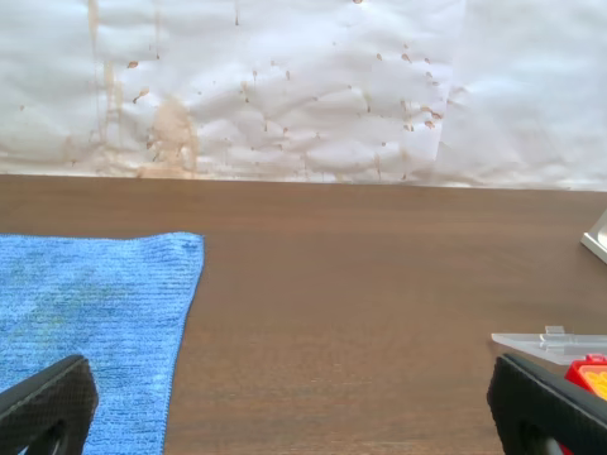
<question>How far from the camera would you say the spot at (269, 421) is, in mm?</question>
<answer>approximately 276 millimetres</answer>
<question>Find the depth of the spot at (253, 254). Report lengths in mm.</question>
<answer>approximately 450 millimetres</answer>
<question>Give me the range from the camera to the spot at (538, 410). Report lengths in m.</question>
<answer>approximately 0.08 metres</answer>
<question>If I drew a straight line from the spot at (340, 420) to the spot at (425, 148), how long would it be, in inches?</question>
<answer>approximately 18 inches</answer>
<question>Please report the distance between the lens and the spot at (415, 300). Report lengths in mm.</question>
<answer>approximately 404 millimetres</answer>
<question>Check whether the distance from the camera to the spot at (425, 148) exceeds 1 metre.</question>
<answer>no</answer>
